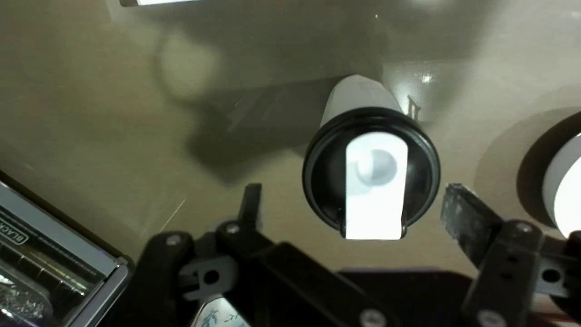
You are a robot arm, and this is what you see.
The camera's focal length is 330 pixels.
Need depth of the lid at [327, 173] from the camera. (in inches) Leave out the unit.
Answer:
8.7
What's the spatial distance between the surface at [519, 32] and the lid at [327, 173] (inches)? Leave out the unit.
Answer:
11.4
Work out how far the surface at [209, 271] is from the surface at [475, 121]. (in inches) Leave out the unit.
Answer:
15.1
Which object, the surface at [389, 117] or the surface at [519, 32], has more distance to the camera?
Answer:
surface at [519, 32]
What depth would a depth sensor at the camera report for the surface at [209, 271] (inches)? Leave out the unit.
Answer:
4.5
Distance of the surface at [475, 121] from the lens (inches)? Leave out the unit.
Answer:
15.6
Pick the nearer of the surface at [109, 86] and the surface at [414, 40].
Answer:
surface at [414, 40]
